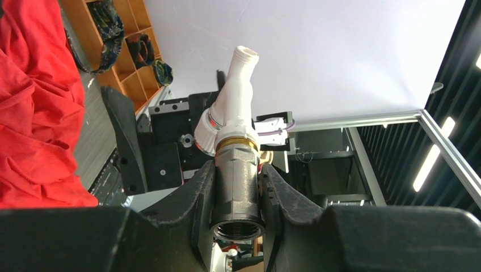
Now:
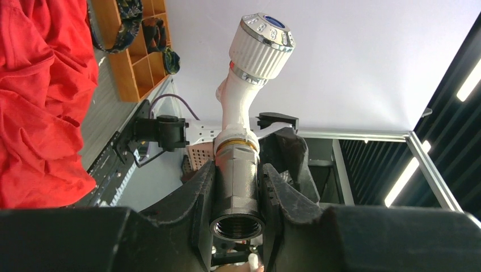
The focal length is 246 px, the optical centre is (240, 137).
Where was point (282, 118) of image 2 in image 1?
[276, 113]
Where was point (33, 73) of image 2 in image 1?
[14, 103]
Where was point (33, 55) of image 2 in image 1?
[13, 86]
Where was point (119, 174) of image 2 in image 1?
[122, 190]
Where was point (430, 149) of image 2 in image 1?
[454, 125]
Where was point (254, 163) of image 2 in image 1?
moved
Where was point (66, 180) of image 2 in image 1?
[65, 201]
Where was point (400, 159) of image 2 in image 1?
[423, 140]
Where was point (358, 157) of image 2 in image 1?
[378, 144]
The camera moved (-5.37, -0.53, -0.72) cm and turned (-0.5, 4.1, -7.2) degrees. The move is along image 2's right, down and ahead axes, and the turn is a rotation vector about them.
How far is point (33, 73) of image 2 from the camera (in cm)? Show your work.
Same point in image 1: (14, 103)
Lens distortion: small
With the camera's turn undone = (14, 103) rotated by (0.5, -4.1, 7.2) degrees = (-14, 67)
Shift in x = -14 - 33 = -47 px
Pixels from centre = -14 - 240 = -254 px
Depth = (focal length · move right - pixels from centre · move ahead) / shift = (246 · (-5.37) - (-254) · (-0.72)) / (-47) = (-1321.02 - 182.88) / (-47) = -1503.9 / (-47) = 32.0 cm
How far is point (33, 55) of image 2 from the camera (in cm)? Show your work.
Same point in image 1: (13, 86)
Lens distortion: small
With the camera's turn undone = (13, 86) rotated by (0.5, -4.1, 7.2) degrees = (-13, 49)
Shift in x = -13 - 33 = -46 px
Pixels from centre = -13 - 240 = -253 px
Depth = (focal length · move right - pixels from centre · move ahead) / shift = (246 · (-5.37) - (-253) · (-0.72)) / (-46) = (-1321.02 - 182.16) / (-46) = -1503.18 / (-46) = 32.7 cm
